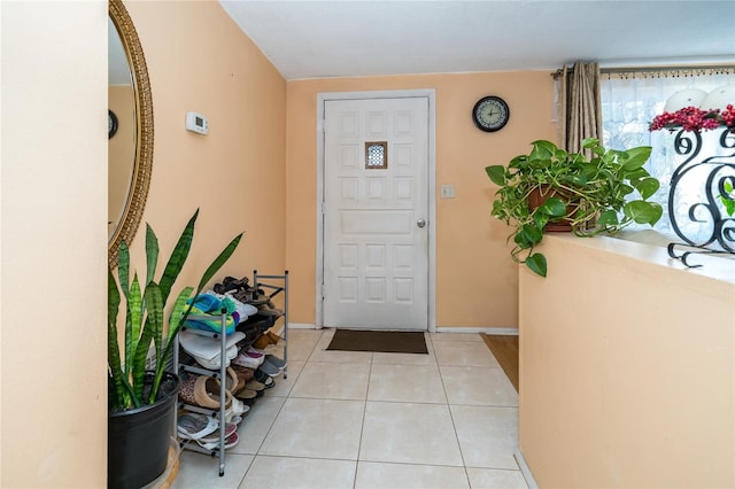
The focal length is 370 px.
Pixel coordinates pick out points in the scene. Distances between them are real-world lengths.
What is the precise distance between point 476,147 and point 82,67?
3.00 meters

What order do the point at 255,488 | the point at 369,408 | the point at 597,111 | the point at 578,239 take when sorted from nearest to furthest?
the point at 578,239 < the point at 255,488 < the point at 369,408 < the point at 597,111

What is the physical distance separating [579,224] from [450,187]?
207 centimetres

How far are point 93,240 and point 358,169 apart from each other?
2.73 metres

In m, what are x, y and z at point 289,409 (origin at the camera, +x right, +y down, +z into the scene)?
(-0.41, 0.87, 1.95)

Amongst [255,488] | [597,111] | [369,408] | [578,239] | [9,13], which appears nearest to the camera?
[9,13]

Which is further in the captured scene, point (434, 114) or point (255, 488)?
point (434, 114)

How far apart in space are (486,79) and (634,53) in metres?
1.10

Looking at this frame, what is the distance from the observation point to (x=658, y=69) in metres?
3.03

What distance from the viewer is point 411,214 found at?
3311mm

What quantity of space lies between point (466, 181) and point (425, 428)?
215cm

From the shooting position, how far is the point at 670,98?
271 centimetres

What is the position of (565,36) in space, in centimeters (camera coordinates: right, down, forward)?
(140, -147, 260)

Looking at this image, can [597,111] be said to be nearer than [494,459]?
No

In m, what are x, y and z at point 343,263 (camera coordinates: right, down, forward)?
(-0.22, 0.17, 3.40)

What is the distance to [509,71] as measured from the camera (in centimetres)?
319

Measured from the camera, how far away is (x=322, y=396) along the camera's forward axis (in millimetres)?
2098

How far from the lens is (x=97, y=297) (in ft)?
2.43

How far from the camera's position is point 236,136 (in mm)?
2352

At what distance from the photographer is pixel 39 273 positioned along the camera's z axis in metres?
0.61

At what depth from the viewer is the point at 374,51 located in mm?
2803

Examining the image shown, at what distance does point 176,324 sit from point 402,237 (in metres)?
2.34

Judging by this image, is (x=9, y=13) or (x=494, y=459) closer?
(x=9, y=13)
